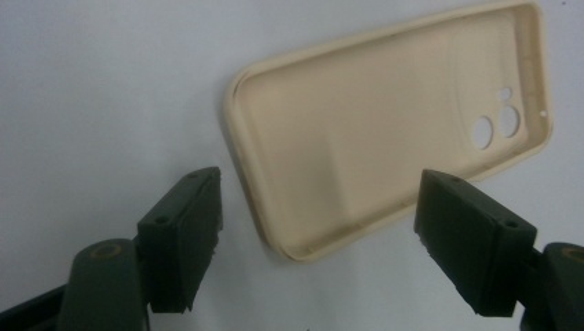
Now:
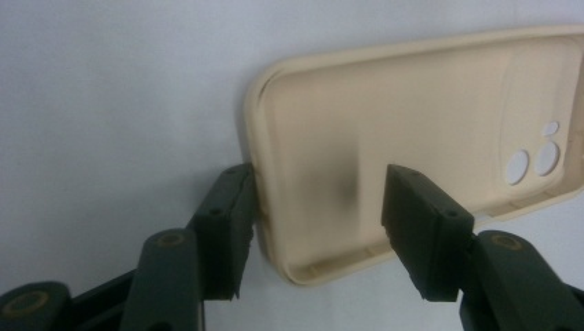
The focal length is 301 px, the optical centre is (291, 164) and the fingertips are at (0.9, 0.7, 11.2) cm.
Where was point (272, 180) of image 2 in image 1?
[258, 168]
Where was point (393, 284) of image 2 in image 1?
[387, 250]
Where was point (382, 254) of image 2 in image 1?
[369, 225]
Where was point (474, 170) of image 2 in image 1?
[442, 140]
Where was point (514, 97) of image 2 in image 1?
[462, 71]
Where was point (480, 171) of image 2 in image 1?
[448, 140]
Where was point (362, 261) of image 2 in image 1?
[354, 233]
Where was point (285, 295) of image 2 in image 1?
[286, 271]
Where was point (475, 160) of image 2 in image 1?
[441, 131]
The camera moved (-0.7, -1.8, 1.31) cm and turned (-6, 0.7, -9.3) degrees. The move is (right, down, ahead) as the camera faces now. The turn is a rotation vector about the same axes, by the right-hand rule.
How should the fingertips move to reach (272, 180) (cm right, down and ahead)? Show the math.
In image 1: (258, 168)
Lens distortion: small
With the camera's turn undone = (258, 168) rotated by (6, -0.7, 9.3) degrees = (256, 131)
Parallax in y = 131 − 180 = -49 px
Pixels from centre = 131 − 164 = -33 px
Depth = (focal length × move down − pixels from centre × move ahead) ÷ parallax = (301 × (-1.8) − (-33) × 1.31) ÷ (-49) = (-541.8 − (-43.23)) ÷ (-49) = -498.57 ÷ (-49) = 10.2 cm
Right of the camera = (x − centre x) × depth ÷ focal length = (272 − 291) × 10.2 ÷ 301 = -0.6 cm
Down from the camera = (y − centre y) × depth ÷ focal length = (180 − 164) × 10.2 ÷ 301 = 0.5 cm
From the fingertips = (right, down, depth) − fingertips = (-0.6, 0.5, 10.2) − (0.9, 0.7, 11.2) = (-1.5, -0.2, -1.0) cm
Is that point where the fingertips would close? yes
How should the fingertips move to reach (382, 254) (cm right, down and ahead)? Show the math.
In image 1: (369, 225)
Lens distortion: small
With the camera's turn undone = (369, 225) rotated by (6, -0.7, 9.3) degrees = (356, 204)
Parallax in y = 204 − 254 = -50 px
Pixels from centre = 204 − 164 = 40 px
Depth = (focal length × move down − pixels from centre × move ahead) ÷ parallax = (301 × (-1.8) − 40 × 1.31) ÷ (-50) = (-541.8 − 52.4) ÷ (-50) = -594.2 ÷ (-50) = 11.9 cm
Right of the camera = (x − centre x) × depth ÷ focal length = (382 − 291) × 11.9 ÷ 301 = 3.6 cm
Down from the camera = (y − centre y) × depth ÷ focal length = (254 − 164) × 11.9 ÷ 301 = 3.6 cm
From the fingertips = (right, down, depth) − fingertips = (3.6, 3.6, 11.9) − (0.9, 0.7, 11.2) = (2.7, 2.9, 0.7) cm
Is that point where the fingertips would close? no
